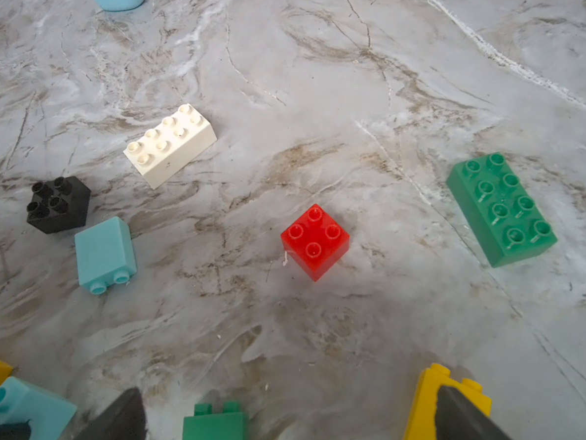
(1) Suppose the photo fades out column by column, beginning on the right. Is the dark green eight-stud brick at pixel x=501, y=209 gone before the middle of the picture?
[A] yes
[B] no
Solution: A
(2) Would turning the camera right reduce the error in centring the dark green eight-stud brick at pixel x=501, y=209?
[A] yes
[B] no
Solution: A
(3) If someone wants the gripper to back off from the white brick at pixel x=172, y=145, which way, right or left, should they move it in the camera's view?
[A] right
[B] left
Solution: A
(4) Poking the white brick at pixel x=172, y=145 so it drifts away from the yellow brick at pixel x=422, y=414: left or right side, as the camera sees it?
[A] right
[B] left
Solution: A
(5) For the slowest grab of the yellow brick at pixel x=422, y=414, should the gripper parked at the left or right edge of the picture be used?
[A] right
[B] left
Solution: B
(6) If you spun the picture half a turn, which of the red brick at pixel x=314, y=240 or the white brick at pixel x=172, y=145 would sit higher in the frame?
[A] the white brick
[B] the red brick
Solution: B
